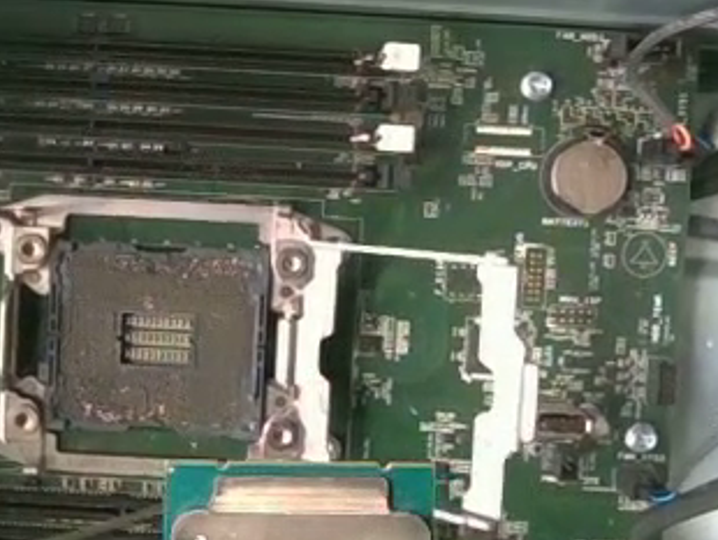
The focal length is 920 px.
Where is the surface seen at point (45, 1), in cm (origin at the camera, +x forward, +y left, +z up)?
(23.9, 8.6, 7.4)

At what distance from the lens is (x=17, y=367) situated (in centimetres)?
24.3

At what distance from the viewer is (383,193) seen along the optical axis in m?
0.253

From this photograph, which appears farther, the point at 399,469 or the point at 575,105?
the point at 575,105

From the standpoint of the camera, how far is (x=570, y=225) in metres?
0.262

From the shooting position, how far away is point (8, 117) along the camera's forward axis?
240 millimetres

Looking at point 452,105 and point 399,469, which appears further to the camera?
point 452,105

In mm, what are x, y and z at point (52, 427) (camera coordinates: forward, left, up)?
(245, 84, -43)

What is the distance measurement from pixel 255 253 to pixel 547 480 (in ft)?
0.341

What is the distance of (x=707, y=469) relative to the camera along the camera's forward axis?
11.20 inches

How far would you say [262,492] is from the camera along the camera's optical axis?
0.149 metres

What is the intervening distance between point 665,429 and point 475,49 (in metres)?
0.118

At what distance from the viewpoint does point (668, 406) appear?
269mm

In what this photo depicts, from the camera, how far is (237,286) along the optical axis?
247 millimetres

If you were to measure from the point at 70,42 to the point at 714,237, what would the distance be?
19.3cm

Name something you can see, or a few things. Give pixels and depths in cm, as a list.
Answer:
- black socket (151, 334): 24.6 cm
- green motherboard (559, 300): 26.3 cm

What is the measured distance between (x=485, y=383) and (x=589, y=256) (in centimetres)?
4.6
